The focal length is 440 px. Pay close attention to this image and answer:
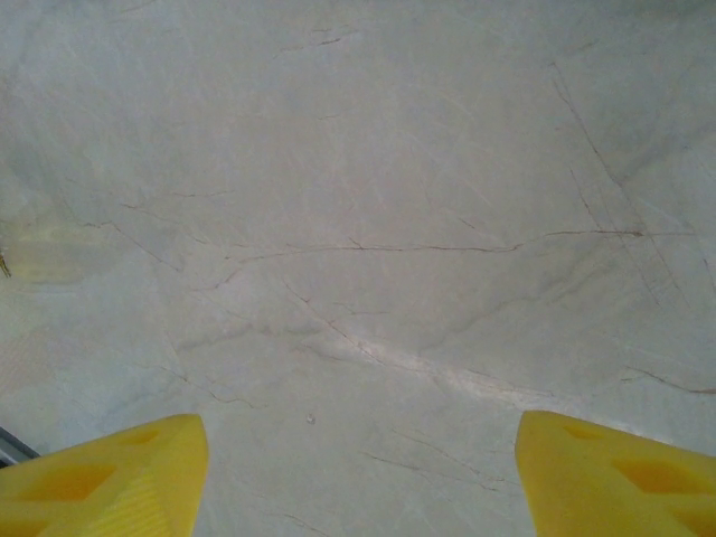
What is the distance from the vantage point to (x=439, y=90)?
0.496 ft

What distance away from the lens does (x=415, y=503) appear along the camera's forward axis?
7.84 inches

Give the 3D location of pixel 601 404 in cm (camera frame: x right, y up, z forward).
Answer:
(8.6, -4.6, 15.0)

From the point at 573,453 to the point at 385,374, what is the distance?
12.3cm

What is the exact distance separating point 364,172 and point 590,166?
7.9cm

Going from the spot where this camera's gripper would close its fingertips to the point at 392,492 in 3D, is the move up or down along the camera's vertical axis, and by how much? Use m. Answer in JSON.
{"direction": "down", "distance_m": 0.069}

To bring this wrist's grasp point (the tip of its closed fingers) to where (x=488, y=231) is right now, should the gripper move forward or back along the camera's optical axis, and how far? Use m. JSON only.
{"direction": "forward", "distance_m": 0.062}

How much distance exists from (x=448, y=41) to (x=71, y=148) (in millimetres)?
230

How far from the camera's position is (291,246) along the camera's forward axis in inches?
7.80

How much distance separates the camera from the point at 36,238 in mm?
304

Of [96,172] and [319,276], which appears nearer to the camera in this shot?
[319,276]

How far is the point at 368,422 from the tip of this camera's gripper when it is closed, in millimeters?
114

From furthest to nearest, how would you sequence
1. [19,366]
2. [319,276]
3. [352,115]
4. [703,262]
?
[19,366]
[319,276]
[352,115]
[703,262]

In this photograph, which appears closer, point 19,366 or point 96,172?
point 96,172

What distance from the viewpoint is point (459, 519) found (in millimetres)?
190

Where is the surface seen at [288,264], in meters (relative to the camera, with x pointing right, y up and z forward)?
(-0.030, 0.003, 0.201)

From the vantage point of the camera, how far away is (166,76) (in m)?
0.21

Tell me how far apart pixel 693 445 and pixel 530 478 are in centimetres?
9.2

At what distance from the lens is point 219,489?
26.9 cm

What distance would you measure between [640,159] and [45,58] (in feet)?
0.99

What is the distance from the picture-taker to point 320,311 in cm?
19.9

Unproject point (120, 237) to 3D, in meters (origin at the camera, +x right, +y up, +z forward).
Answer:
(-0.137, 0.019, 0.257)

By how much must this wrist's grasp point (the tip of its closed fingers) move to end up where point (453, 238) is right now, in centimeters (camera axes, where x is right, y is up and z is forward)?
(3.6, 4.7, 6.9)

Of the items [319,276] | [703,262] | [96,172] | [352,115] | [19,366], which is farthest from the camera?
[19,366]

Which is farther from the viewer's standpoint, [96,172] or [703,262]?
[96,172]

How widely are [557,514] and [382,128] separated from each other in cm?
13.3

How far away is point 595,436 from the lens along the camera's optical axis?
0.08 meters
